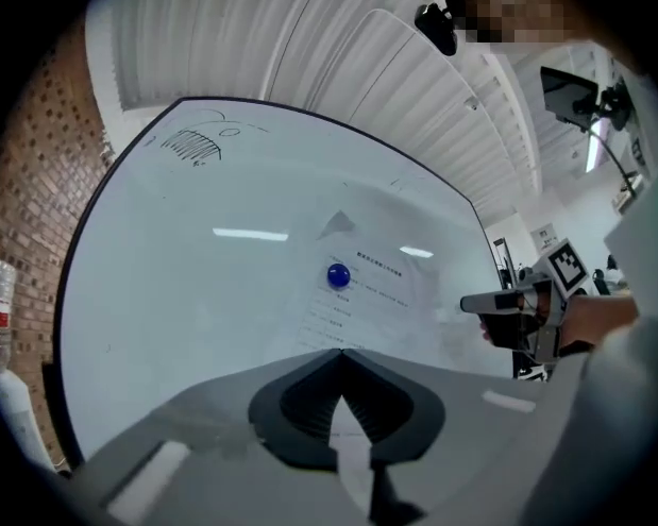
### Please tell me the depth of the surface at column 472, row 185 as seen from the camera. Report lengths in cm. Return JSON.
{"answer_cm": 152}

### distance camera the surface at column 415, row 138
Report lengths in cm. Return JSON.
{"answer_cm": 128}

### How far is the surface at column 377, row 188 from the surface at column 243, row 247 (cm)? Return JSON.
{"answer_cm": 27}

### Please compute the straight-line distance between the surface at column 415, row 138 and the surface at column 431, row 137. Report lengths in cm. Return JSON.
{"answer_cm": 16}

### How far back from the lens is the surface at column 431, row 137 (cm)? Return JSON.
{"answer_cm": 120}

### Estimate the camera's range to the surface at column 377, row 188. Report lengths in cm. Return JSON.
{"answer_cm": 30}

